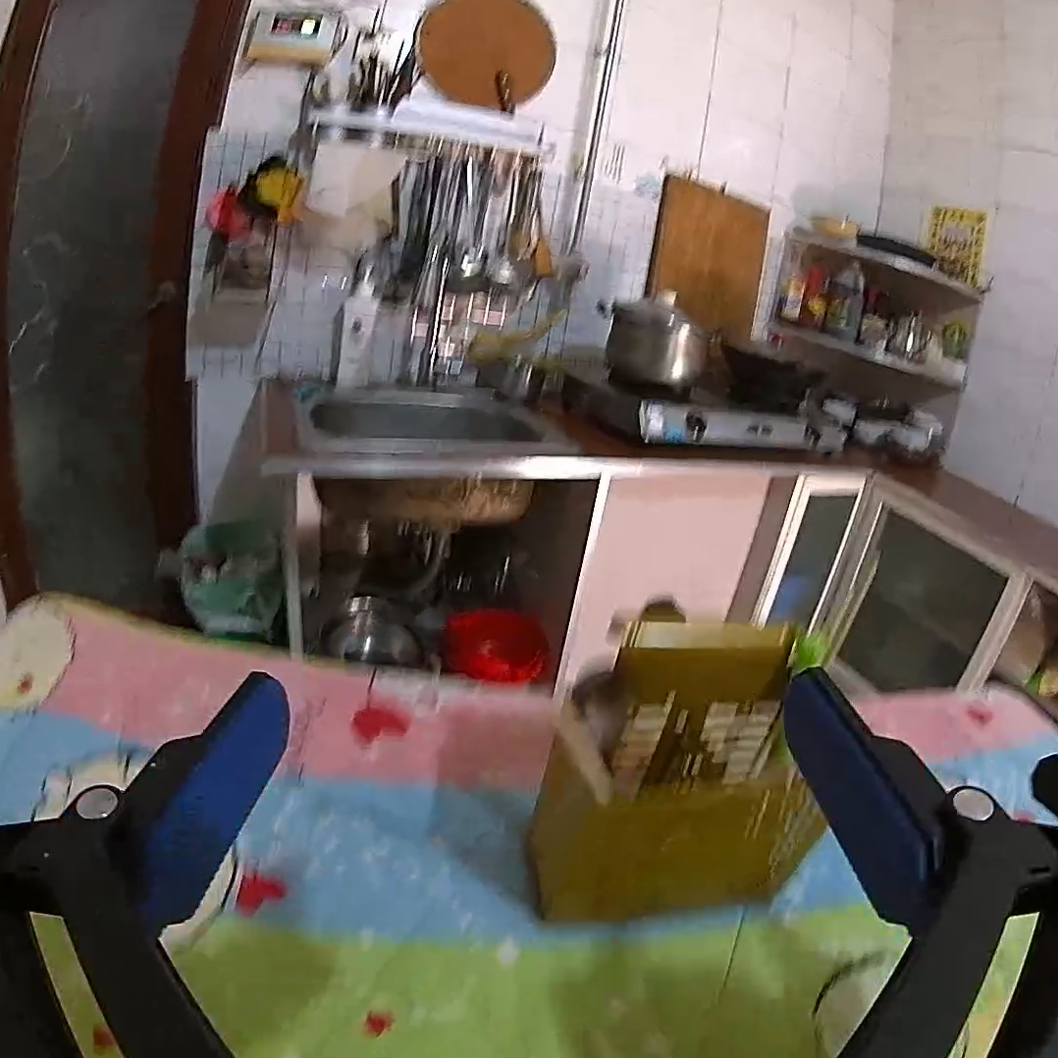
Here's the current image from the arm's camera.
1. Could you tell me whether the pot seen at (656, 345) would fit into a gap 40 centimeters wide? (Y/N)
Y
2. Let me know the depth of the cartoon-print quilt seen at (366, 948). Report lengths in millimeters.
248 millimeters or so.
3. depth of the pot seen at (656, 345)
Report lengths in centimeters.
Close to 131.0 centimeters.
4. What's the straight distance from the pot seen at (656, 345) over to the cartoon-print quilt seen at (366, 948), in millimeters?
It comes to 1270 millimeters.
